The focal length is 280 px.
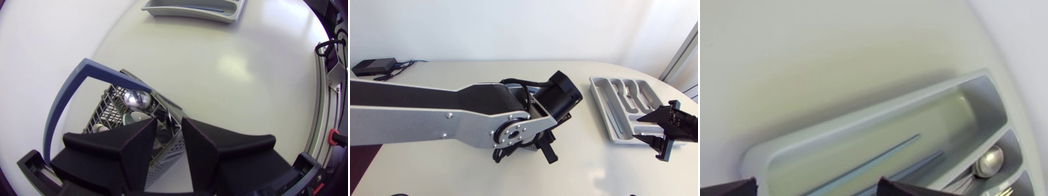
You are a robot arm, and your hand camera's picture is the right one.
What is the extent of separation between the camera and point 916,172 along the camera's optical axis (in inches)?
11.37

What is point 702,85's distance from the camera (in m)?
0.193

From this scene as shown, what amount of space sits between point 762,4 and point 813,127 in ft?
0.507

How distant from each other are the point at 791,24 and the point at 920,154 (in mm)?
200

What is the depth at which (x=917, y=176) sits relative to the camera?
282mm

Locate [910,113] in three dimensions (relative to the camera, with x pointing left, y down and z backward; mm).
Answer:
(-43, 18, -325)

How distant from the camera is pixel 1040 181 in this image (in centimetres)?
53.4

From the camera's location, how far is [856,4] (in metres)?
0.359

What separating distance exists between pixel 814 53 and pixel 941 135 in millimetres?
187

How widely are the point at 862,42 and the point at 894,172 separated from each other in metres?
0.156

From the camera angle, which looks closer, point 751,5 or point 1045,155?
point 751,5

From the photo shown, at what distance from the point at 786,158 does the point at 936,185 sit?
0.439ft

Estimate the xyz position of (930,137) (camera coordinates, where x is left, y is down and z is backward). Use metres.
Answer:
(-0.069, 0.047, -0.335)

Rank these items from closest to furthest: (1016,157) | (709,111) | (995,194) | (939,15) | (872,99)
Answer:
1. (709,111)
2. (872,99)
3. (995,194)
4. (1016,157)
5. (939,15)

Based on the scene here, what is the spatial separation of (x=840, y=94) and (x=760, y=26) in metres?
0.104

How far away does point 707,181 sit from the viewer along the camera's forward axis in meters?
0.168

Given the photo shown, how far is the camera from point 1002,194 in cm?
36.2

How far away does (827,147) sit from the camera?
0.780ft

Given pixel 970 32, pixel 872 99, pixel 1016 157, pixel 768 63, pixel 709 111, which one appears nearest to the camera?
pixel 709 111

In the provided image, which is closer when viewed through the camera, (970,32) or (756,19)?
(756,19)

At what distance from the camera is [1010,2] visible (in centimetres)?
59.4

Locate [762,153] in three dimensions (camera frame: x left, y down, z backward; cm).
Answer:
(7.2, 3.6, -17.1)

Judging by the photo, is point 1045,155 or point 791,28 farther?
point 1045,155
